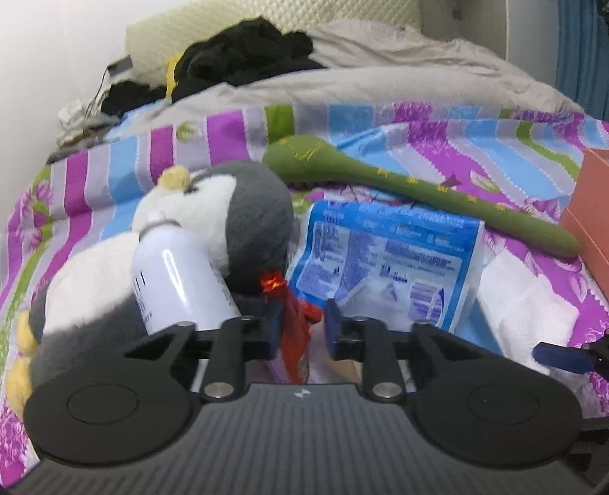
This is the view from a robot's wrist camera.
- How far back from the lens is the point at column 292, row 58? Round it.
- 70 cm
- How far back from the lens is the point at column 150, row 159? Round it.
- 42 cm
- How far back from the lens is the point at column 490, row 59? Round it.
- 73 cm
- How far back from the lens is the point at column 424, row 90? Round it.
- 45 cm
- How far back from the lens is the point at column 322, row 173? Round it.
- 36 cm
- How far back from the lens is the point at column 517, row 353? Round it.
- 16 cm
